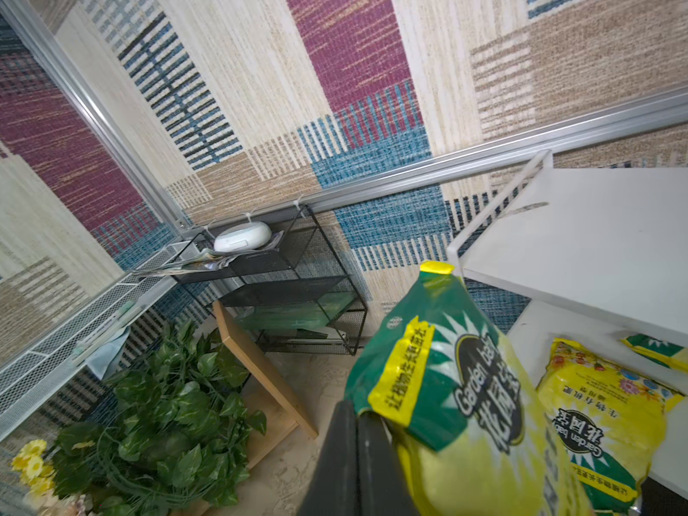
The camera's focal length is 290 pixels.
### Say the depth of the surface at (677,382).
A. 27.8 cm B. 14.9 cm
A. 27.8 cm

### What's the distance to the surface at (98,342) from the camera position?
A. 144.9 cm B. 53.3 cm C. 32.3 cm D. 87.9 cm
B. 53.3 cm

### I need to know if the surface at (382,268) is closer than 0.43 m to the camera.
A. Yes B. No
B. No

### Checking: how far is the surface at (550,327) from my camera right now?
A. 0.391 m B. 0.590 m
A. 0.391 m

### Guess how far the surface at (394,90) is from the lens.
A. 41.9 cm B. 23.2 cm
A. 41.9 cm

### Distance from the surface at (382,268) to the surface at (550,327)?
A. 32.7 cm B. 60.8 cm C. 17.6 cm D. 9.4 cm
A. 32.7 cm

